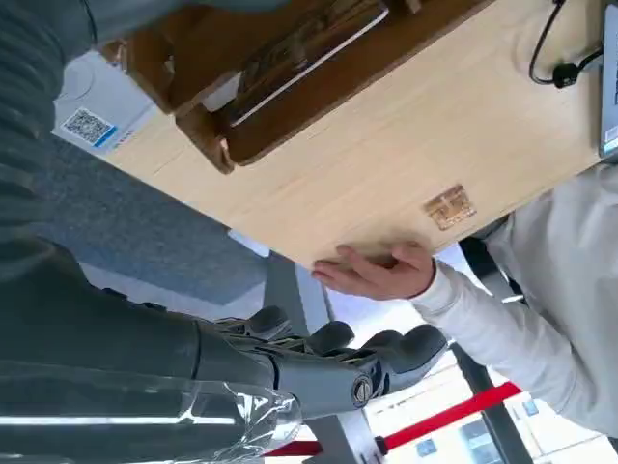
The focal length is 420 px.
Input: Can you estimate how far the spot at 556,319 is from the spot at 86,69? Report lengths in millimetres.
Output: Around 841 mm
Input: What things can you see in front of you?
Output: Wooden table, brown wooden object, person's hand and arm, black cable, QR code label, red strip
Input: What's the camera depth reading for the point at pixel 302,54? Report lengths in millimetres.
Output: Around 131 mm
Input: Let me check the distance from the spot at 573,156 to the point at pixel 302,54. Report lengths in millimetres.
Output: Around 511 mm
Input: does the spot at 86,69 sit closer to the lens than the spot at 239,288 does
Reply YES or NO.
Output: YES
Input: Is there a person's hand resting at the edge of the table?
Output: Yes, there is.
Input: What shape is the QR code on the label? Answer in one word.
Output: Square
